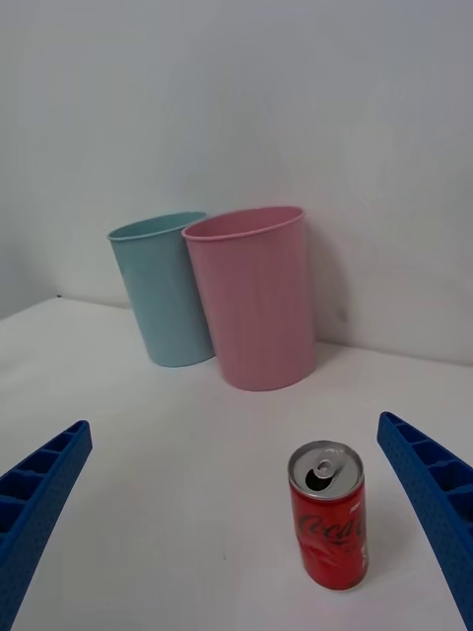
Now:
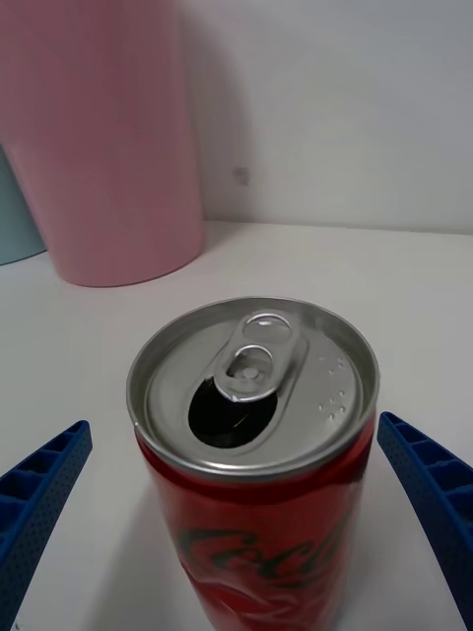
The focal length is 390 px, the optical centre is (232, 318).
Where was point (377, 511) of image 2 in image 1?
[393, 543]
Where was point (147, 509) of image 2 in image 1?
[279, 522]
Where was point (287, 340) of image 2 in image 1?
[338, 459]
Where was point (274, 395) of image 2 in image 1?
[331, 477]
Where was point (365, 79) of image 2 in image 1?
[426, 270]
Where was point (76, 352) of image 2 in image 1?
[238, 433]
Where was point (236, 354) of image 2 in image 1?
[321, 462]
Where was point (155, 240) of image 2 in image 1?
[285, 365]
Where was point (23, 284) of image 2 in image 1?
[202, 382]
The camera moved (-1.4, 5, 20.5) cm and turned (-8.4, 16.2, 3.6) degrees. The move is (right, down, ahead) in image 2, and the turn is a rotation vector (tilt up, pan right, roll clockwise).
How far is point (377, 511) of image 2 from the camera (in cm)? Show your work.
Match in image 1: (393, 543)
Lens distortion: small
With the camera's turn undone = (393, 543) rotated by (8.4, -16.2, -3.6) degrees = (278, 454)
Shift in x = 278 − 377 = -99 px
Pixels from centre = 278 − 232 = 46 px
Depth = (focal length × move right − pixels from centre × move ahead) ÷ shift = (390 × (-1.4) − 46 × 20.5) ÷ (-99) = (-546 − 943) ÷ (-99) = -1489 ÷ (-99) = 15.0 cm
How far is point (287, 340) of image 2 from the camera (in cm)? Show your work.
Match in image 1: (338, 459)
Lens distortion: small
With the camera's turn undone = (338, 459) rotated by (8.4, -16.2, -3.6) degrees = (229, 390)
Shift in x = 229 − 287 = -58 px
Pixels from centre = 229 − 232 = -3 px
Depth = (focal length × move right − pixels from centre × move ahead) ÷ shift = (390 × (-1.4) − (-3) × 20.5) ÷ (-58) = (-546 − (-61.5)) ÷ (-58) = -484.5 ÷ (-58) = 8.4 cm
